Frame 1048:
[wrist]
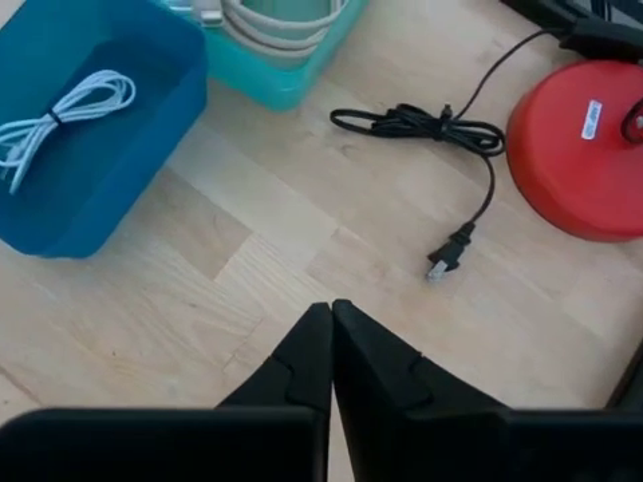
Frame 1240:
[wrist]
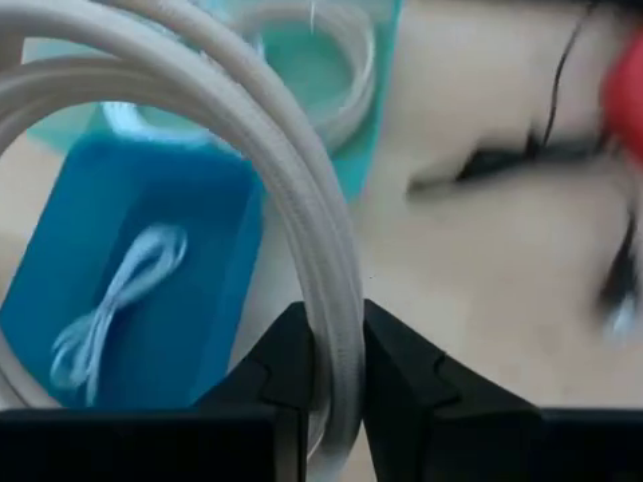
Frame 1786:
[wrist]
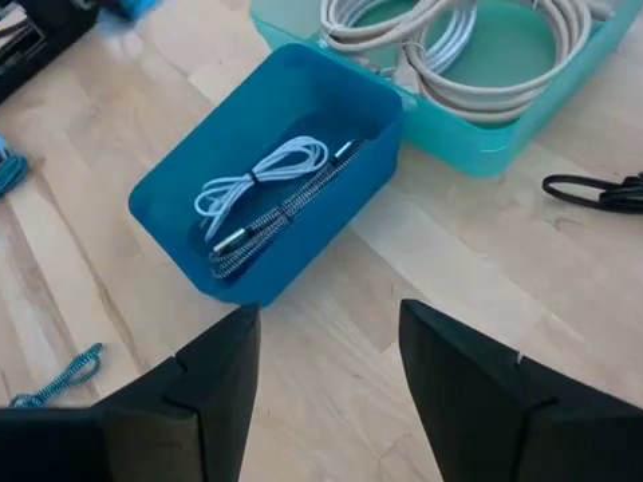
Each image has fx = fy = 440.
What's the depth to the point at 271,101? 36.6cm
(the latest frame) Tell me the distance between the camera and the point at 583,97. 34.0cm
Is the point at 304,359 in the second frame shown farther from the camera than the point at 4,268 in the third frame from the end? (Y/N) N
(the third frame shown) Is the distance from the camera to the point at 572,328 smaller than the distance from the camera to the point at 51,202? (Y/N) Y
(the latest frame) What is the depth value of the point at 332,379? 29.6cm
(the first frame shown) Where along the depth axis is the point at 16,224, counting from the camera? 31.0cm
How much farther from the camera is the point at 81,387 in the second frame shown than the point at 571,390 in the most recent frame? 19.7cm
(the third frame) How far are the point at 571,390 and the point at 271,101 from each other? 34.1cm
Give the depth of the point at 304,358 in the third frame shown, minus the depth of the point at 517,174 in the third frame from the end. -5.2cm
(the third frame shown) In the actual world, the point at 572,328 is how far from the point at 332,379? 15.2cm
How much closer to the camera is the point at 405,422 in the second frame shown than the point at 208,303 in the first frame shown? 24.8cm
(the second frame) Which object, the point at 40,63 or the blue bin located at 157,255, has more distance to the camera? the blue bin located at 157,255
